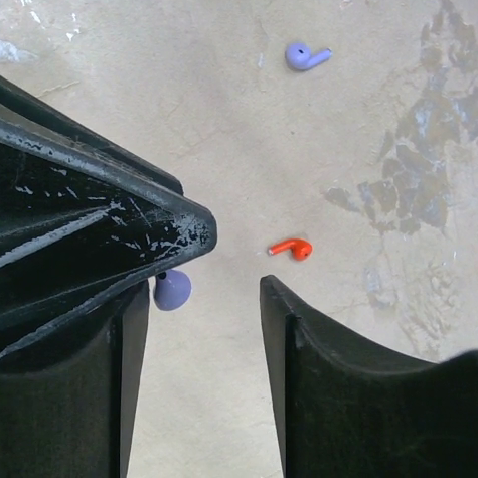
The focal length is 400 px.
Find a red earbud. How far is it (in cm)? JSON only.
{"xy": [302, 249], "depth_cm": 29.1}
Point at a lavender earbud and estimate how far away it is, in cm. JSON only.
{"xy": [172, 292], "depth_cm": 14.2}
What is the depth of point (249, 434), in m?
0.331
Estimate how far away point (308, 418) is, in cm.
7.9
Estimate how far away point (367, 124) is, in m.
0.294
